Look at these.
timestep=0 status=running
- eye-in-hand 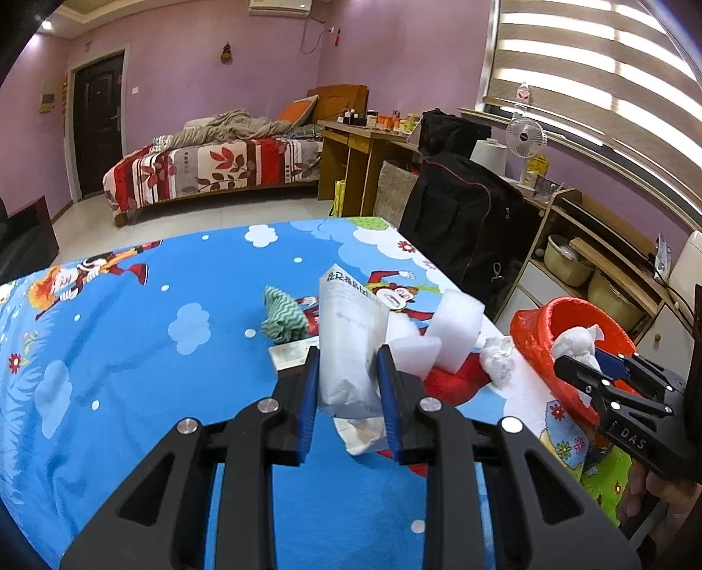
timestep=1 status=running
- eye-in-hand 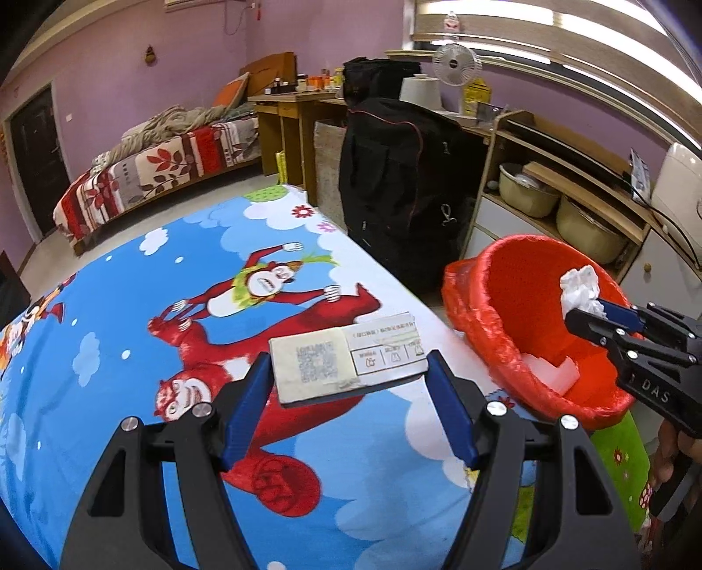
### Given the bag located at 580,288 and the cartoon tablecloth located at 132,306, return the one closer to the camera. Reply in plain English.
The bag.

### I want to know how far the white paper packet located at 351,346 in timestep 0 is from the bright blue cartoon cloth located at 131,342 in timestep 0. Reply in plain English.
It's about 292 mm.

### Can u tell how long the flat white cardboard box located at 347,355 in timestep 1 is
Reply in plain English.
It comes to about 66 mm.

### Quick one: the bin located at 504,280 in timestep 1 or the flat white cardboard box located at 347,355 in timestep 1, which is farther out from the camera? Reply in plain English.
The bin lies farther out.

